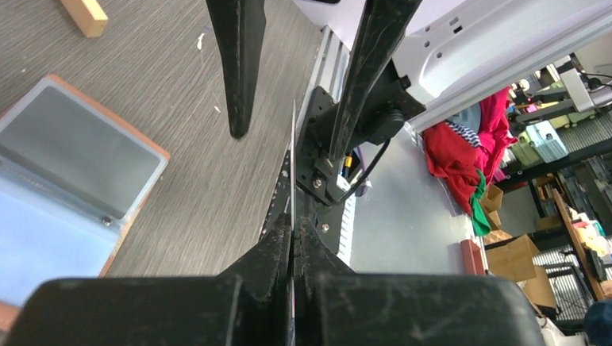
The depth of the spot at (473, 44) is 32.4 cm.
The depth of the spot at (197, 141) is 32.3 cm.
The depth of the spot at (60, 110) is 21.8 cm.
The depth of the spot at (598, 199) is 347.8 cm.
